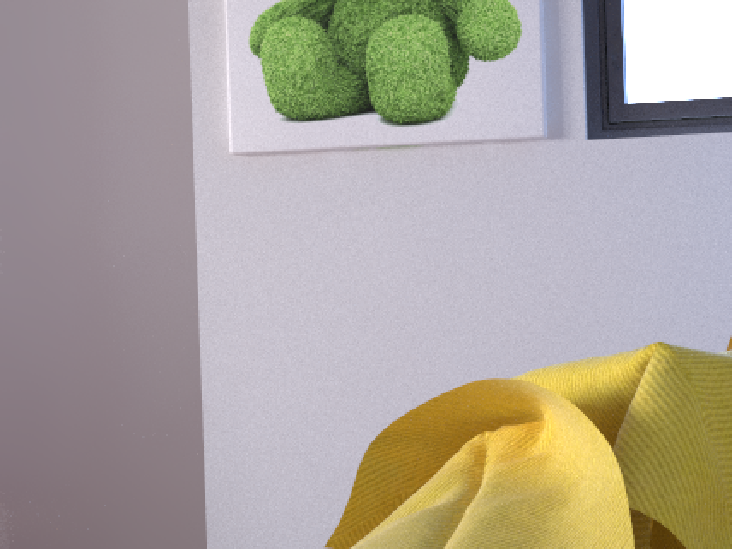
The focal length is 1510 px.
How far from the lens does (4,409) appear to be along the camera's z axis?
2663 millimetres

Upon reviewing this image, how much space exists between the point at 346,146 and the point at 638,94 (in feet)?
1.34

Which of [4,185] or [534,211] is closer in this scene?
[534,211]

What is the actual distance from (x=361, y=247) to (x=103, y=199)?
66cm

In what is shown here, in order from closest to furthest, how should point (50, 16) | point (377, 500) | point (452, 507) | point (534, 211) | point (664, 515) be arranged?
point (664, 515), point (452, 507), point (377, 500), point (534, 211), point (50, 16)

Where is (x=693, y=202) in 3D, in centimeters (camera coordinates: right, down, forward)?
(43, -10, 203)

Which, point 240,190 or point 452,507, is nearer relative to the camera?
point 452,507

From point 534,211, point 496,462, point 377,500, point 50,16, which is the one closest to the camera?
point 496,462

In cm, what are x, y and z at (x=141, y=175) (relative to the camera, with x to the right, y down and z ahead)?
(-39, -17, 260)

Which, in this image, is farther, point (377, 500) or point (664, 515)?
point (377, 500)

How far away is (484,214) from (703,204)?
11.5 inches

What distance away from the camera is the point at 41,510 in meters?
2.65

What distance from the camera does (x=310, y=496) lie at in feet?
7.08

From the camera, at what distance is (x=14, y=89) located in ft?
8.68

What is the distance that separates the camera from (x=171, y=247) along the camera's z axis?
259cm

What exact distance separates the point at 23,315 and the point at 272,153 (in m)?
0.73

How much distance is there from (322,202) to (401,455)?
1637 millimetres

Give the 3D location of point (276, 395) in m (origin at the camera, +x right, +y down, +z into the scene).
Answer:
(-0.13, 0.17, 2.17)

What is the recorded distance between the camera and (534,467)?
46 centimetres

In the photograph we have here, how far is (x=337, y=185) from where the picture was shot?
214 centimetres

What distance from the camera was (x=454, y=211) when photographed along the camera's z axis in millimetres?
2106

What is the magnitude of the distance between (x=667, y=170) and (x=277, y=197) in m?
0.54

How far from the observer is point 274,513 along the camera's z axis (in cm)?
217
